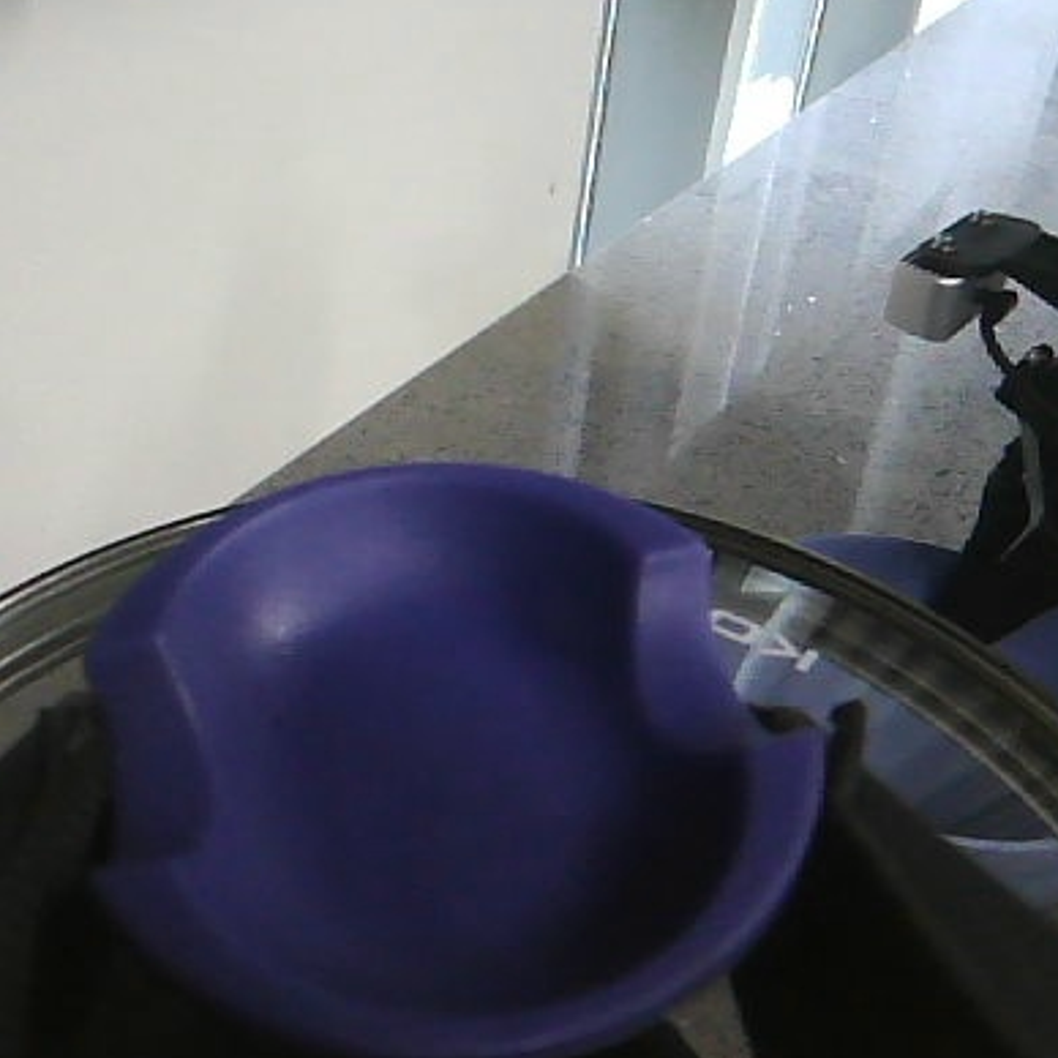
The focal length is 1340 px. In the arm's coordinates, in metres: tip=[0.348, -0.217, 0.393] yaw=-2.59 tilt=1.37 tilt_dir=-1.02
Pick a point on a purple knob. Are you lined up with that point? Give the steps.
Purple knob: pixel (451, 753)
Where the gripper would land if lowered vertically: (430, 794)
Error right in the picture: about 0.001 m
Error up in the picture: about -0.009 m (measured in the arm's xy plane; from this camera angle, the point appears above the landing spot)
Picture right, in the arm's axes = (cos(yaw), sin(yaw)) = (cos(-2.59), sin(-2.59)) = (-0.852, -0.524)
Picture up, in the arm's axes = (-sin(yaw), cos(yaw)) = (0.524, -0.852)
Move = error right * picture right + error up * picture up = 0.001 * (-0.852, -0.524) + (-0.009) * (0.524, -0.852) = (-0.006, 0.007) m
Target = tip + move = (0.348, -0.217) + (-0.006, 0.007) = (0.342, -0.210) m
Length of the move = sqrt((-0.006)^2 + 0.007^2) = 0.009 m
Lined up (within 0.02 m)? 0.009 < 0.02, so yes
